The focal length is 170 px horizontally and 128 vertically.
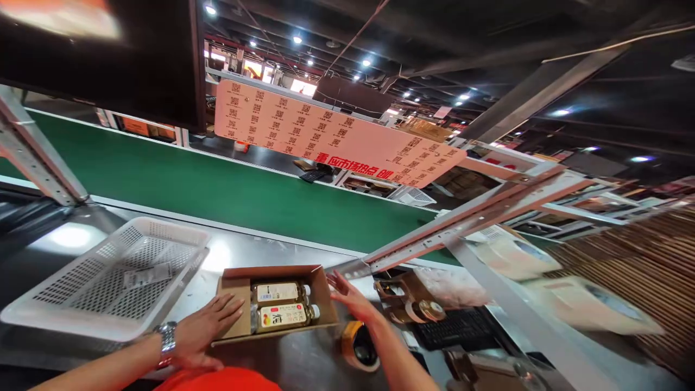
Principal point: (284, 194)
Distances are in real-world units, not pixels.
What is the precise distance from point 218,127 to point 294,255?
2.664 feet

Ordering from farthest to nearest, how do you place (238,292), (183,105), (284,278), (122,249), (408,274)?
(408,274) > (122,249) > (284,278) > (238,292) > (183,105)

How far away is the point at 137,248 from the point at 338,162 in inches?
35.48

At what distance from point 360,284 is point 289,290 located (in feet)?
1.68

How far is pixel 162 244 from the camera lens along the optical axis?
76.3 cm

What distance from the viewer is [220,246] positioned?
2.569 feet

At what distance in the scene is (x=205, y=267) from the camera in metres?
0.73

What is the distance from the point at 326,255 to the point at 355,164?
0.72m

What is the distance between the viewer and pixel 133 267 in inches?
25.58

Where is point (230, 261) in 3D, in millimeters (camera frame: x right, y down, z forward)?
(-241, 395, 760)

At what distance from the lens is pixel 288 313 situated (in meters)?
0.48

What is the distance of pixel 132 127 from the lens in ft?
5.13

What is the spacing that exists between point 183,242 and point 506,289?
1110 mm

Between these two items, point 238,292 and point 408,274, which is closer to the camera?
point 238,292

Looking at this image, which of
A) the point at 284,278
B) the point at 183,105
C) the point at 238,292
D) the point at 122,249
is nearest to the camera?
the point at 183,105

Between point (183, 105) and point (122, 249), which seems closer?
point (183, 105)

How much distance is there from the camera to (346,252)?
3.198 feet

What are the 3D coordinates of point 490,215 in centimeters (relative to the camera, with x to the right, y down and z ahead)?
(66.2, 9.3, 54.8)

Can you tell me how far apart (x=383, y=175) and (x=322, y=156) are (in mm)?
189

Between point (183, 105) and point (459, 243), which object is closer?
point (183, 105)

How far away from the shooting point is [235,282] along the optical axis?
0.50 meters

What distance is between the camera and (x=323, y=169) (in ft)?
6.39

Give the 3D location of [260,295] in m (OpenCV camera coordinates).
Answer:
(-0.070, 0.393, 0.499)
